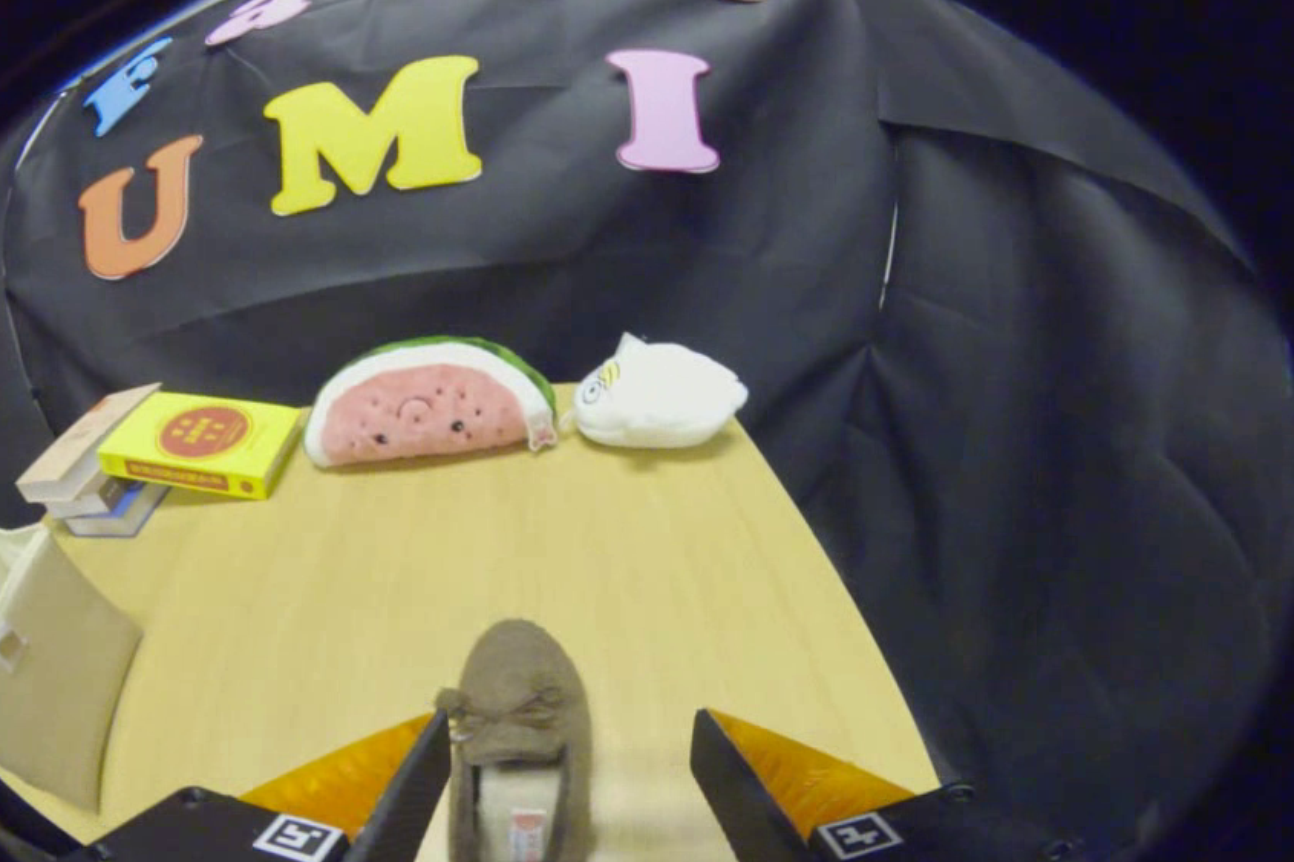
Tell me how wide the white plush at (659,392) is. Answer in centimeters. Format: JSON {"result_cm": 18.6}
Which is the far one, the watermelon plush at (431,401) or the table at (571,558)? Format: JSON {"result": "watermelon plush"}
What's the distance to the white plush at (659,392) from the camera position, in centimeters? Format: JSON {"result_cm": 52.0}
